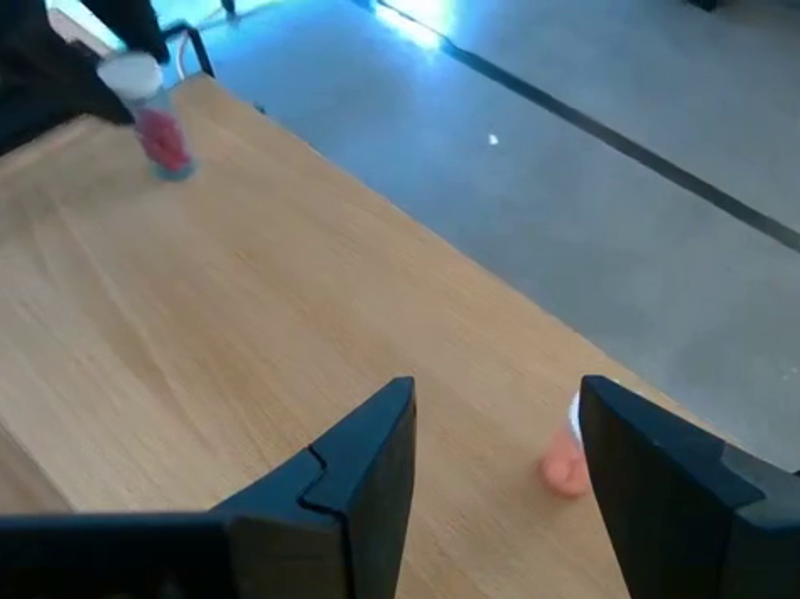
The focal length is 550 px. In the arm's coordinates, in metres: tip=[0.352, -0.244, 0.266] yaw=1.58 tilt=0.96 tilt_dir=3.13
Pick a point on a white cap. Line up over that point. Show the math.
White cap: at (130, 73)
Spot straight below the gripper: (470, 537)
Error right in the picture ≈ -0.164 m
Error up in the picture ≈ 0.191 m
Picture right, in the arm's axes = (cos(yaw), sin(yaw)) = (cos(1.58), sin(1.58)) = (-0.009, 1.000)
Picture up, in the arm's axes = (-sin(yaw), cos(yaw)) = (-1.000, -0.009)
Move = error right × picture right + error up × picture up = -0.164 × (-0.009, 1.000) + 0.191 × (-1.000, -0.009) = (-0.190, -0.166) m
Goal = tip + move = (0.352, -0.244) + (-0.190, -0.166) = (0.162, -0.410) m
Length of the move = √((-0.190)² + (-0.166)²) = 0.252 m
Lined up before the move (within 0.02 m)? 0.252 ≥ 0.02, so no
